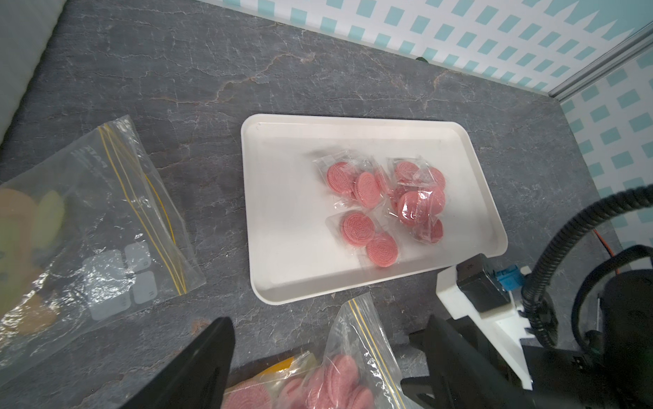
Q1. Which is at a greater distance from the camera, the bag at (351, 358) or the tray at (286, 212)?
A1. tray

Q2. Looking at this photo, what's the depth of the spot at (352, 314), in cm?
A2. 29.1

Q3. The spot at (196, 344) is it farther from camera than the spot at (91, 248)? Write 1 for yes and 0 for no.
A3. 0

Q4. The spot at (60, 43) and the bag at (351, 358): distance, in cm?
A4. 49.6

